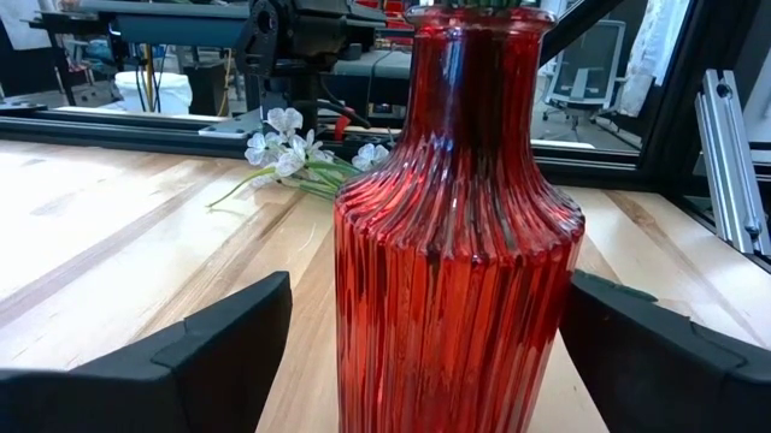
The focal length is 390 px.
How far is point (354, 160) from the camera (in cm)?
34.3
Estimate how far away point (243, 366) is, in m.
0.08
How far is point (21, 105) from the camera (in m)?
0.48
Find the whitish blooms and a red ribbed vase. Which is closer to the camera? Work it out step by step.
Whitish blooms: at (289, 161), depth ≈ 28.5 cm
Red ribbed vase: at (458, 241), depth ≈ 7.2 cm
Depths: 7.2 < 28.5
Closer: red ribbed vase
